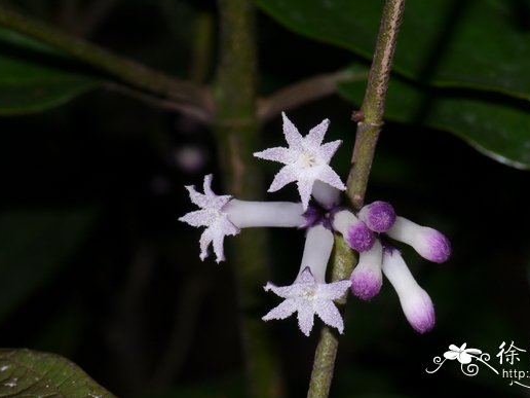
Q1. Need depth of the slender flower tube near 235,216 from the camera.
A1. About 0.167 m.

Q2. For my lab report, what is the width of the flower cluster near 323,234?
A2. About 0.030 m.

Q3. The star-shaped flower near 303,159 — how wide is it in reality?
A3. About 0.011 m.

